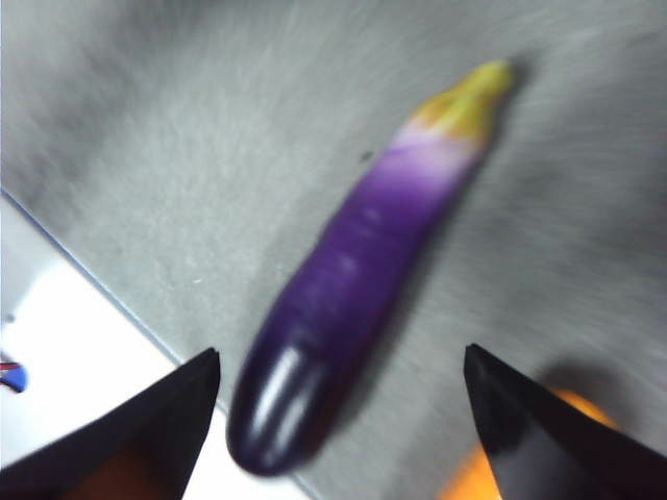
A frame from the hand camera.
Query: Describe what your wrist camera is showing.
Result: A purple eggplant with a yellowish stem end lies on a grey surface in front of two black gripper fingers, with part of an orange object at the lower right and a white area at the lower left.
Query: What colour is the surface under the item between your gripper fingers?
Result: The surface is grey.
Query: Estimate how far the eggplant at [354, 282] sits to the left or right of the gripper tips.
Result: To line the gripper up with the eggplant at [354, 282], it needs to move 4mm right.
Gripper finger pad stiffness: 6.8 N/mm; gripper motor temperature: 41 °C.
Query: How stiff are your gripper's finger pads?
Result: The finger pads have a stiffness of 6.8 N/mm.
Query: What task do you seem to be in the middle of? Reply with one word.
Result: Grasping
